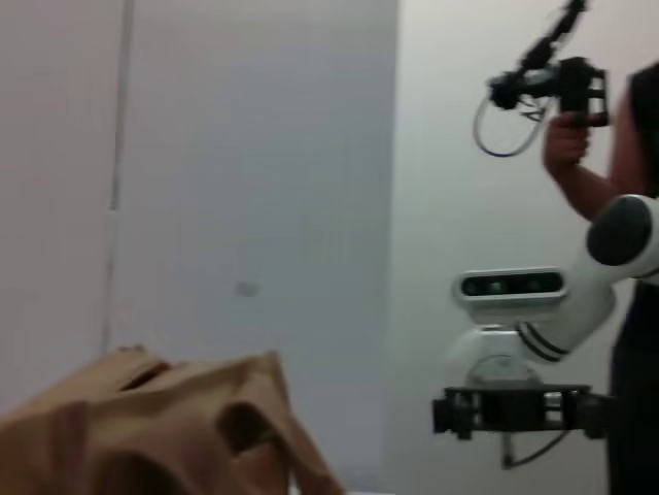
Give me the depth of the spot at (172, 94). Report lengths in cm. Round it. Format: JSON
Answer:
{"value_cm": 90}
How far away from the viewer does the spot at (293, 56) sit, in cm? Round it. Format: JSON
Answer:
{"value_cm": 89}
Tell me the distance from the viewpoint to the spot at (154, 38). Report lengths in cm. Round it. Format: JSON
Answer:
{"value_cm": 91}
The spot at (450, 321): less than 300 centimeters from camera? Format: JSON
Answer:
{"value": true}
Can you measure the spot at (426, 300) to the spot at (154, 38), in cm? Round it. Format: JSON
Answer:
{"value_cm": 113}
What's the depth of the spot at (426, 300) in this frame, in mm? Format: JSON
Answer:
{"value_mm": 1794}
